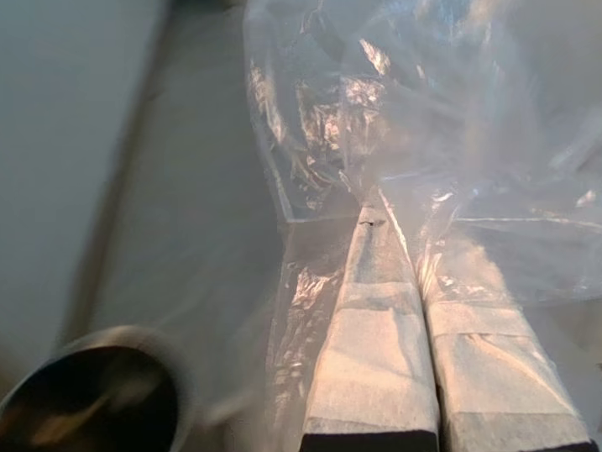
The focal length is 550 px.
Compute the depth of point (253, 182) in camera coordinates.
1186mm
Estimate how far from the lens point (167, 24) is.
1637mm
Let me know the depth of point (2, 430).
544mm
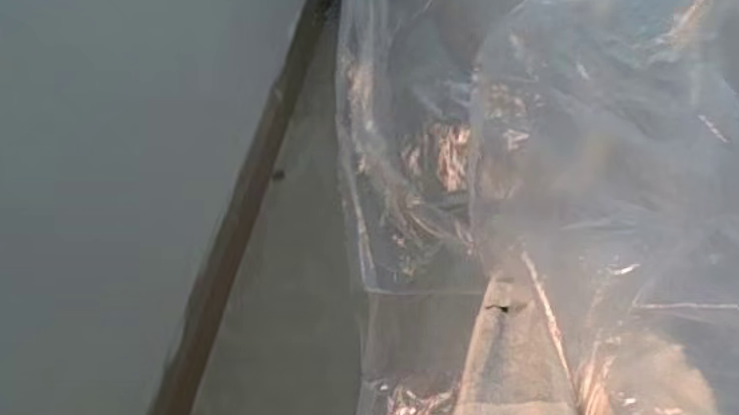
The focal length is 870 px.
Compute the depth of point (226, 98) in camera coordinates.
1204mm
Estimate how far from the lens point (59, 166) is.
787mm
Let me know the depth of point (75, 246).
806mm
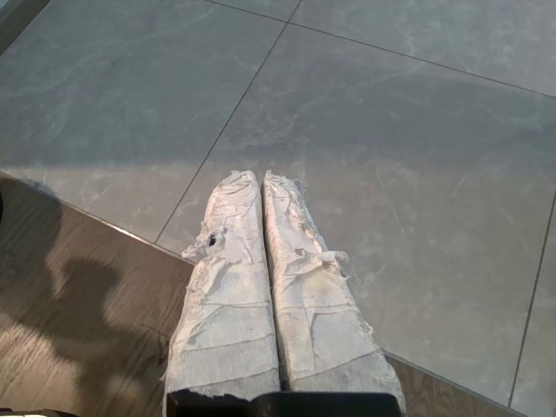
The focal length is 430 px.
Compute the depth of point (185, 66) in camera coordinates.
945mm
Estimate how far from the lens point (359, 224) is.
787mm
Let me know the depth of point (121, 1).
1040mm
